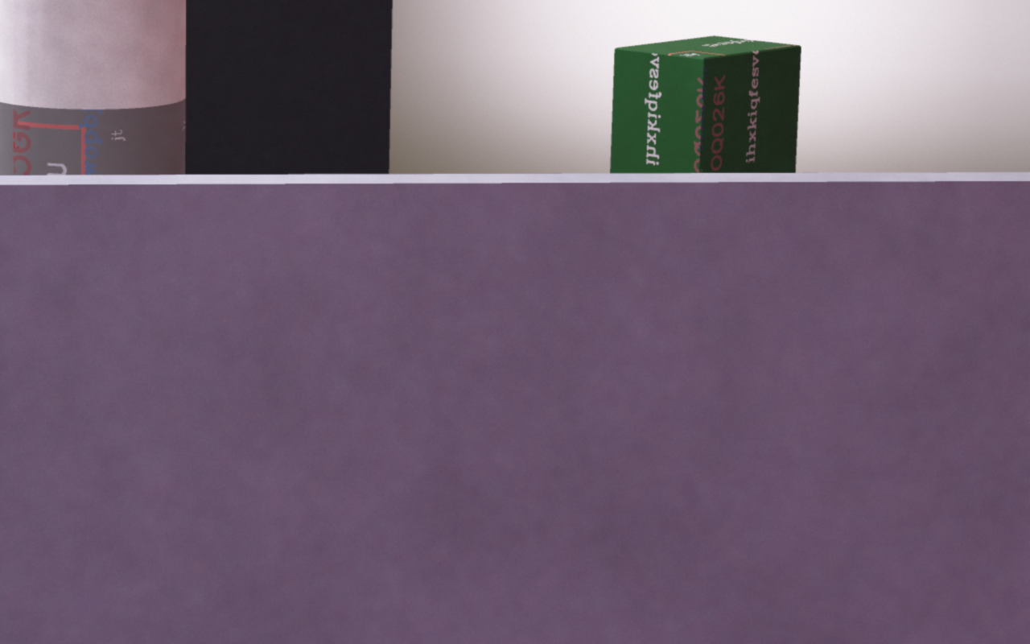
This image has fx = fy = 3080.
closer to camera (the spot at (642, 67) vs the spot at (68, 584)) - the spot at (68, 584)
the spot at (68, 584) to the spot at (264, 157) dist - 2.03 m
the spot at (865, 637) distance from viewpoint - 1.14 m
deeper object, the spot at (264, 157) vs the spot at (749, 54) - the spot at (264, 157)
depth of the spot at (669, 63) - 1.62 m
